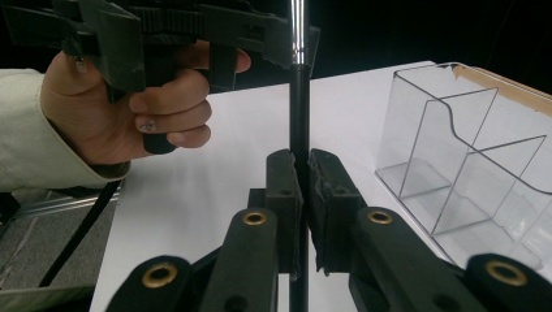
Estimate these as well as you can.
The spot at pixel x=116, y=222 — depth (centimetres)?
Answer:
24cm.
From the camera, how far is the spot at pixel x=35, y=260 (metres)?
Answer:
0.97m.
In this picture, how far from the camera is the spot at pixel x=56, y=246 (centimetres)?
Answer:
101cm.
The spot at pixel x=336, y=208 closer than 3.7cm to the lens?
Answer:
No.
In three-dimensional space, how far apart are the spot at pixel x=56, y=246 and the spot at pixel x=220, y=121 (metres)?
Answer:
1.03m.
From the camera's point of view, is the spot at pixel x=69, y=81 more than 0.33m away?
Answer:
No.
